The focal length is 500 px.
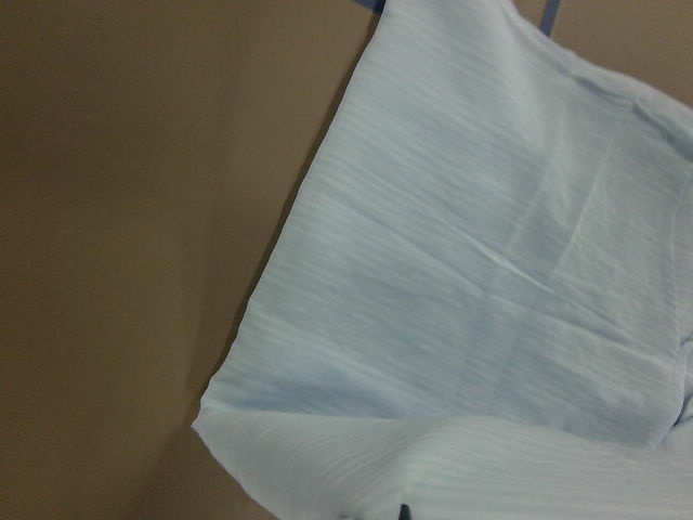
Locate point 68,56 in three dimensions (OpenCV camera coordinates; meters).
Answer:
(-0.164, -0.122, 0.296)

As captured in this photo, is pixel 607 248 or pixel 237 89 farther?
pixel 607 248

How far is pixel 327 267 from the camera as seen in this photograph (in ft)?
1.09

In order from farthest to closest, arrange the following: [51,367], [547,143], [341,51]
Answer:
[547,143] → [341,51] → [51,367]

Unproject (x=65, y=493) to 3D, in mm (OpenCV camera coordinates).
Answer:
(-171, 140, 304)

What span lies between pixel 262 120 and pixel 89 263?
13.7 cm

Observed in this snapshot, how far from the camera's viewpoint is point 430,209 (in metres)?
0.34

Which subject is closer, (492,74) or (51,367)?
(51,367)

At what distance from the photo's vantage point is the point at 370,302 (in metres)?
0.34

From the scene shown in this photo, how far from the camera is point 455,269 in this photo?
349 mm

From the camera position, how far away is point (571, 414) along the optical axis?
0.37m

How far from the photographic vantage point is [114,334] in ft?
1.01

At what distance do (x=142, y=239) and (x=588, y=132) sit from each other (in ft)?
1.04

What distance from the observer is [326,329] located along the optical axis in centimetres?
33.2

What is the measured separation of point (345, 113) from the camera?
0.33m

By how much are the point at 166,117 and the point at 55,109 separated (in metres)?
0.06

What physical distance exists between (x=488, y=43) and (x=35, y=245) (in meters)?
0.32

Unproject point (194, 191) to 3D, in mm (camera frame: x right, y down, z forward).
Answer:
(-95, -45, 313)

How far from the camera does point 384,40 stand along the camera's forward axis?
332 millimetres

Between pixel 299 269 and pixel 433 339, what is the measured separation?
0.344 ft

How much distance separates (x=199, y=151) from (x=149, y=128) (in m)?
0.03

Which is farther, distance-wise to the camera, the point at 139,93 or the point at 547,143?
the point at 547,143

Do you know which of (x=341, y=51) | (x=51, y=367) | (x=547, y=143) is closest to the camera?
(x=51, y=367)
